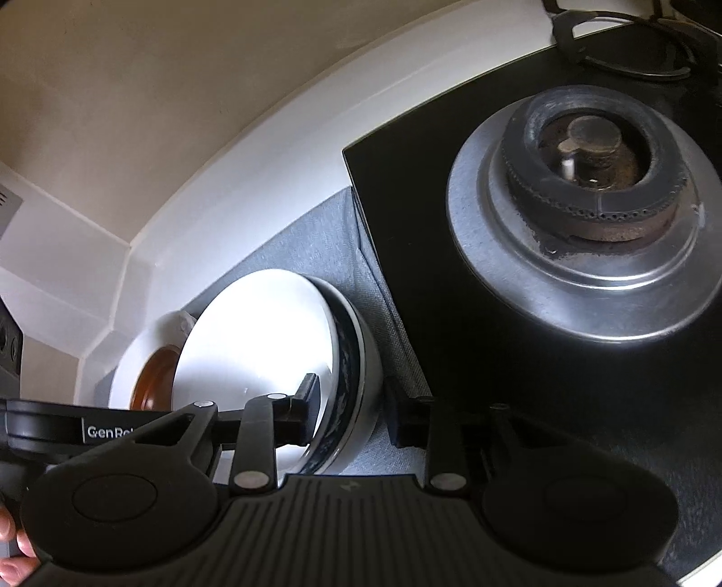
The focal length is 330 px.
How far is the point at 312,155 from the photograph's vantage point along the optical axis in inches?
13.29

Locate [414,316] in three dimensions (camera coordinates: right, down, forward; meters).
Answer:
(0.036, 0.008, 0.194)

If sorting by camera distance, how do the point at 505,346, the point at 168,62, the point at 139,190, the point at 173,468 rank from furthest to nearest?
the point at 139,190
the point at 168,62
the point at 505,346
the point at 173,468

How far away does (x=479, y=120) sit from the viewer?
0.761ft

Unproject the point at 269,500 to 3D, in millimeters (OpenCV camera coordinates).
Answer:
(-14, 35, 51)

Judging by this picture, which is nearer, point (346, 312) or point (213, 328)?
point (346, 312)

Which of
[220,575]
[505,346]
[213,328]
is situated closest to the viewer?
[220,575]

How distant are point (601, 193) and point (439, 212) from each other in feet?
0.367

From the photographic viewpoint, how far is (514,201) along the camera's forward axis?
175 millimetres

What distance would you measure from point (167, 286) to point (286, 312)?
315mm

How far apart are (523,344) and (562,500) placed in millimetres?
119

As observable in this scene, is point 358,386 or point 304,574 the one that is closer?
point 304,574

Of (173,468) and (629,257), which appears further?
(629,257)

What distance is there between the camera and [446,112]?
25.5 cm

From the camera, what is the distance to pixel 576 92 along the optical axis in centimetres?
14.7

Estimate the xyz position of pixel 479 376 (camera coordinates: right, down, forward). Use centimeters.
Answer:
(6.4, 3.7, 16.0)

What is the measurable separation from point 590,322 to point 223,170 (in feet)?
1.338

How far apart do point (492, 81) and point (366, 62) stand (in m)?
0.139

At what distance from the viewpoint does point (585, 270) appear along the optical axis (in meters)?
0.141

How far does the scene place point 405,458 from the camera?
153 millimetres

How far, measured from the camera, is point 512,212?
0.579ft

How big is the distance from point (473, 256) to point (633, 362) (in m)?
0.109

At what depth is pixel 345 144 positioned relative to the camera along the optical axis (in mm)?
314
